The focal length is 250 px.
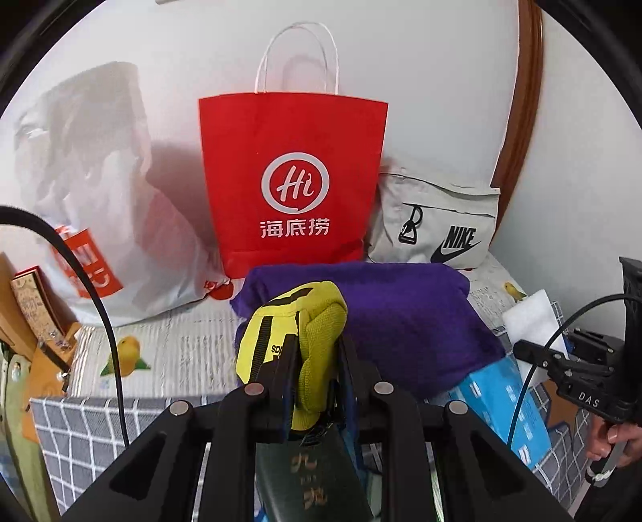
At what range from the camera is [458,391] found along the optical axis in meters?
0.247

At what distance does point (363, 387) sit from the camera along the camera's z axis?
0.245ft

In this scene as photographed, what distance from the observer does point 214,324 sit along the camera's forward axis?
31.6cm

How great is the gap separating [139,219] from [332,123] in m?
0.239

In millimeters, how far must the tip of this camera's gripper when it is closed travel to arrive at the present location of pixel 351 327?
206

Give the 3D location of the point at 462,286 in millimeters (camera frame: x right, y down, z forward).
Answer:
(245, 13, 362)

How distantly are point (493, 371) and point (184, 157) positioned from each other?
0.552 m

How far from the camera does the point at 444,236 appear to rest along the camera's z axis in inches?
15.26

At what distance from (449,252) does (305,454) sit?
400mm

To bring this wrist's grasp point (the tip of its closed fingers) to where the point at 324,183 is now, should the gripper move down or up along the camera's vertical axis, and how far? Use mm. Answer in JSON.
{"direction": "up", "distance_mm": 157}

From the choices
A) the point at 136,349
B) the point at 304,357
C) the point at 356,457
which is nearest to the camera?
the point at 304,357

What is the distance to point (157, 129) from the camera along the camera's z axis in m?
0.286

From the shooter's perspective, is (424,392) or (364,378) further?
(424,392)

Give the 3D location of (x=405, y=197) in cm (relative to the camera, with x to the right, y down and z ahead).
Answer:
(14.4, -13.2, 36.9)

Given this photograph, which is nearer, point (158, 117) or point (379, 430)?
point (379, 430)

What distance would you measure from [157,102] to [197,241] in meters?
0.251

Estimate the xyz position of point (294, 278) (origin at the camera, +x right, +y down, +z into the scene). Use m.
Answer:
(-0.032, -0.001, 0.360)

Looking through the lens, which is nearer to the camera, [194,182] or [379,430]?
[379,430]

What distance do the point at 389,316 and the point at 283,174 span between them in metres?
0.244

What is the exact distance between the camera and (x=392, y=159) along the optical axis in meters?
0.383

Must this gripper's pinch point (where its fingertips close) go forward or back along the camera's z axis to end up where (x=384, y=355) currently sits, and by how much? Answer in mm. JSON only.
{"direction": "forward", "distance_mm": 168}

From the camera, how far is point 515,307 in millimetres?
175

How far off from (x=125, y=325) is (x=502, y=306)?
670 millimetres

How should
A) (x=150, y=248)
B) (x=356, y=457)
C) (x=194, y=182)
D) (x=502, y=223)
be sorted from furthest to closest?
(x=502, y=223)
(x=194, y=182)
(x=150, y=248)
(x=356, y=457)

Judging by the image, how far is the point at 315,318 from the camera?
4.28 inches

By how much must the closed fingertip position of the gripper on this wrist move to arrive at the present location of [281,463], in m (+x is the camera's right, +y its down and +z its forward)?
(-0.027, 0.111, 0.022)

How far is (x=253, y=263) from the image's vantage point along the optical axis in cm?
37.0
